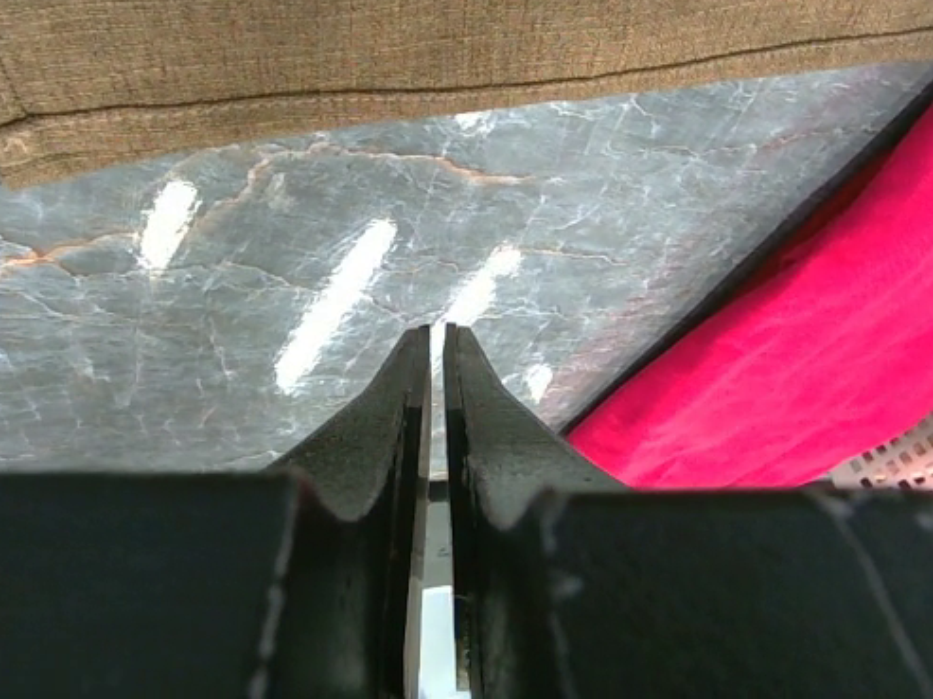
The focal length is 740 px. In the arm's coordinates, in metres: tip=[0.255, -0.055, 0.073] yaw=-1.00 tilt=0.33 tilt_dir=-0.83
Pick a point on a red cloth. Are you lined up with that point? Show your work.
Red cloth: pixel (901, 296)
Spot straight below the gripper: (354, 140)
Error right in the image ≈ 0.214 m
Error up in the image ≈ -0.116 m
Image right, in the arm's axes = (cos(yaw), sin(yaw)) = (cos(-1.00), sin(-1.00)) = (0.540, -0.841)
Image up, in the arm's axes = (-sin(yaw), cos(yaw)) = (0.841, 0.540)
Move = error right × image right + error up × image up = 0.214 × (0.540, -0.841) + (-0.116) × (0.841, 0.540) = (0.018, -0.243) m
Target = tip + move = (0.255, -0.055) + (0.018, -0.243) = (0.273, -0.298) m
Distance to move = √(0.018² + (-0.243)²) = 0.244 m
Lined up (within 0.02 m)? 0.244 ≥ 0.02, so no
